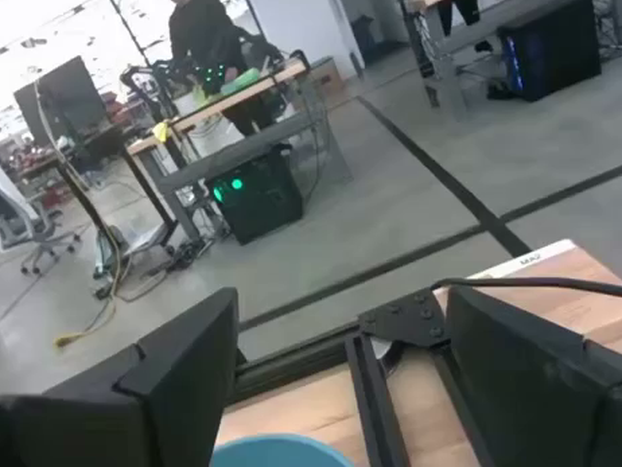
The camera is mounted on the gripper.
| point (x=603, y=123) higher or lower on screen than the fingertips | higher |
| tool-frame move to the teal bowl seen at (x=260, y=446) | 3.2 cm left; 12.6 cm down; 7.1 cm forward |
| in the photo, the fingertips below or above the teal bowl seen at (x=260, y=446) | above |
